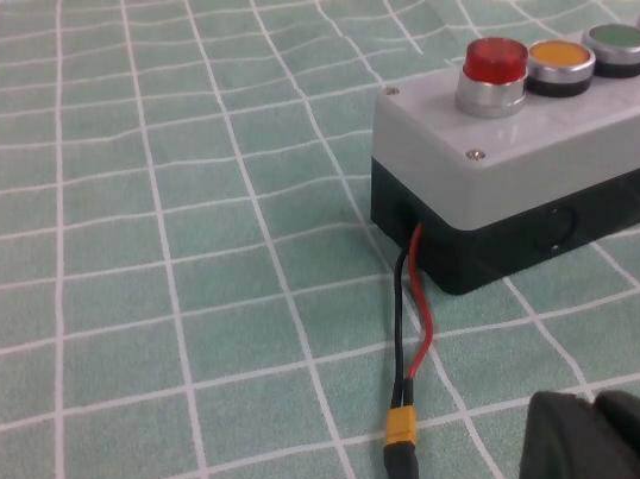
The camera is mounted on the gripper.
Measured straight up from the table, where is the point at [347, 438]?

0.0 centimetres

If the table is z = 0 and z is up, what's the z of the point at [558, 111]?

6.4 centimetres

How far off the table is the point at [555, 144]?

6.2 centimetres

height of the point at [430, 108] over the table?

6.5 centimetres

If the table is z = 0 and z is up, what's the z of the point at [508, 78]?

8.0 centimetres

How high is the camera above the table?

21.4 centimetres

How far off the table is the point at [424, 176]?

4.7 centimetres

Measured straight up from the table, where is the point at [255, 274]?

0.0 centimetres

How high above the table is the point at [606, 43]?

7.6 centimetres

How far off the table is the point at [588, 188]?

3.3 centimetres

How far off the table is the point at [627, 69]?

6.8 centimetres

